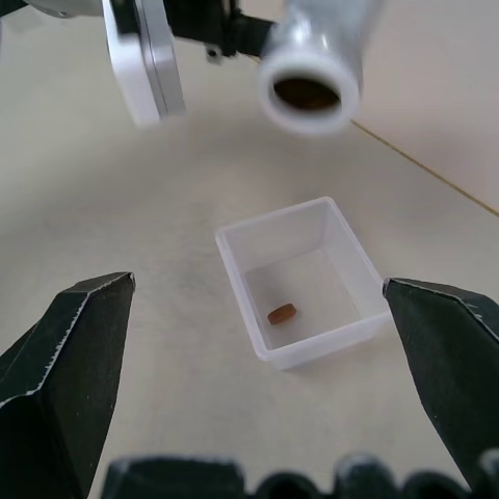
[INFO] depth to the box: 26 centimetres
[INFO] required jaw opening for the box: 8 centimetres
